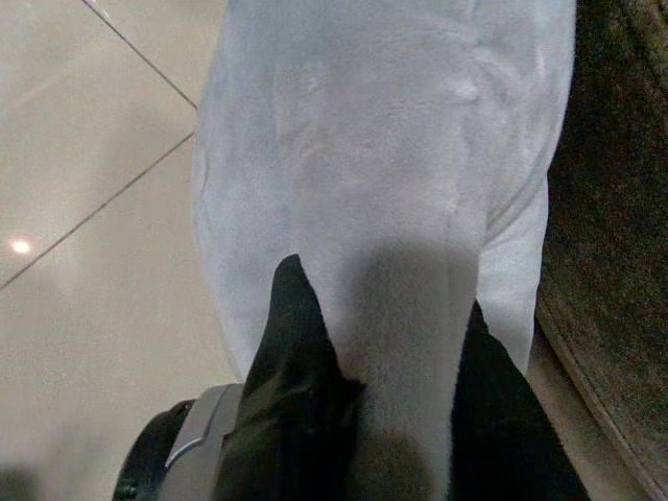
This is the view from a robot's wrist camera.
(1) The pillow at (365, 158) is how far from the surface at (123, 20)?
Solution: about 27.9 inches
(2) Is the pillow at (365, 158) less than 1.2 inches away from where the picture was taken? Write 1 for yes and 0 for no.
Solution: 0
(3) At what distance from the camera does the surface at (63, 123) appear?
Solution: about 22.6 inches
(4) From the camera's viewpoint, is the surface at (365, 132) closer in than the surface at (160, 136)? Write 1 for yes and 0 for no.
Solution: 1
